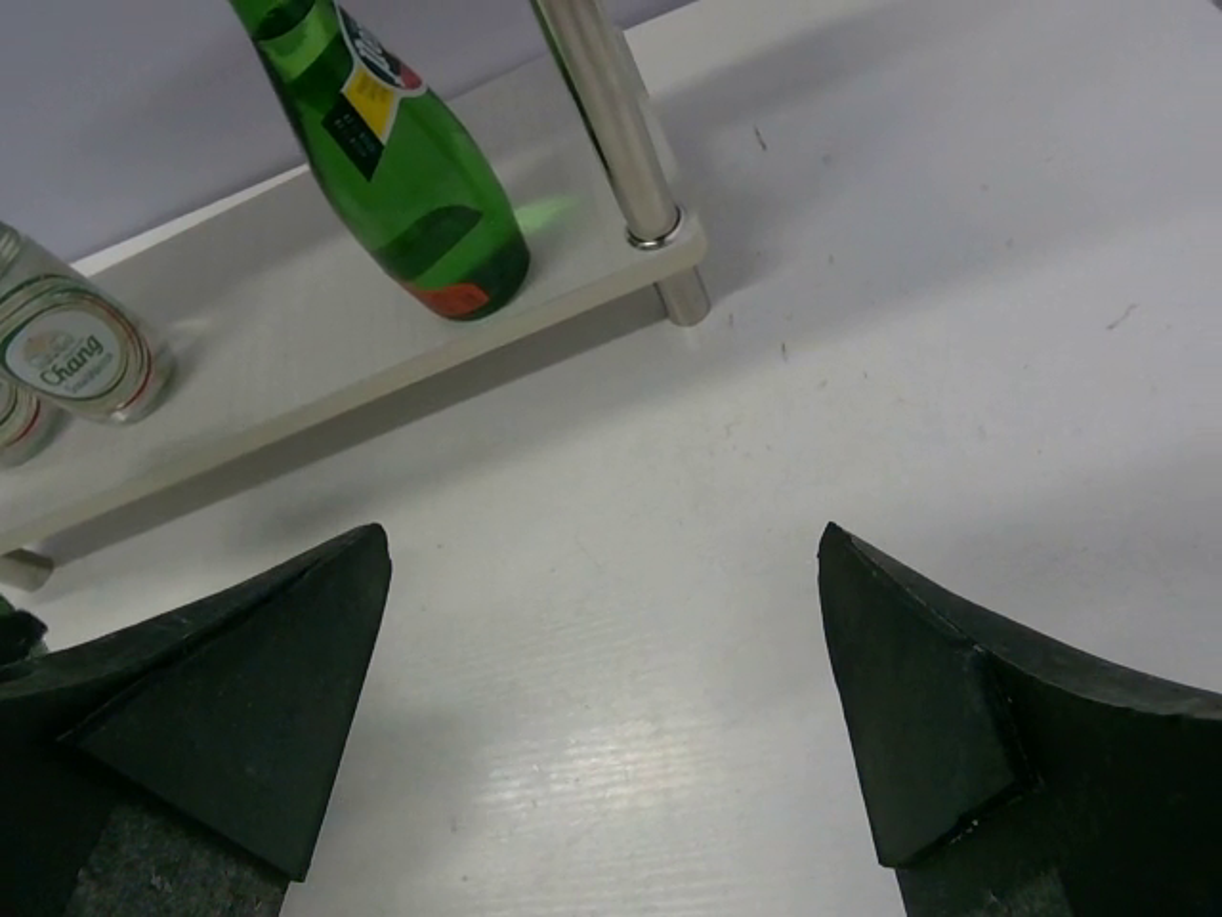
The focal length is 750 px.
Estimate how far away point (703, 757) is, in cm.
30.4
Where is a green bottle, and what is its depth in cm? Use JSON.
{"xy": [405, 176], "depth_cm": 29.3}
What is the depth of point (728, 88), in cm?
48.9
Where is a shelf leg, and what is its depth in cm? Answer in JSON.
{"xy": [587, 46], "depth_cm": 26.6}
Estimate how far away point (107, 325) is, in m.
0.38
